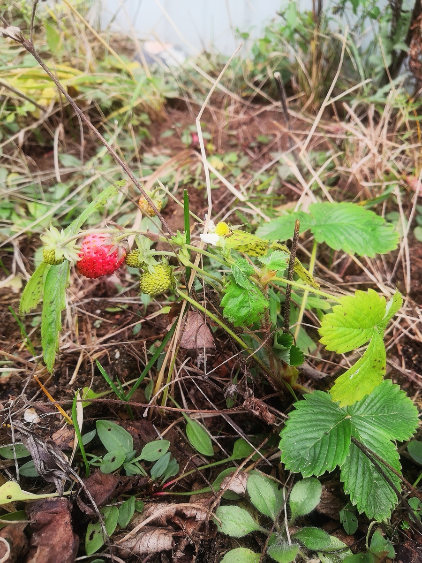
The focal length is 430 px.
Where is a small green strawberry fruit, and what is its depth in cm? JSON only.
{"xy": [157, 279], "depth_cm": 13.7}
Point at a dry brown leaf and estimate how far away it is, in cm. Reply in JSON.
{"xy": [150, 541], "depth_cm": 14.3}
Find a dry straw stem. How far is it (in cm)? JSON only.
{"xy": [193, 275], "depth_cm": 16.4}
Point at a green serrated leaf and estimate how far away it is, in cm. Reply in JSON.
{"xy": [53, 310], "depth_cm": 14.1}
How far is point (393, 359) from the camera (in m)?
0.203
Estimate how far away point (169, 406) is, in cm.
18.1
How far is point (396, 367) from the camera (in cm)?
19.6
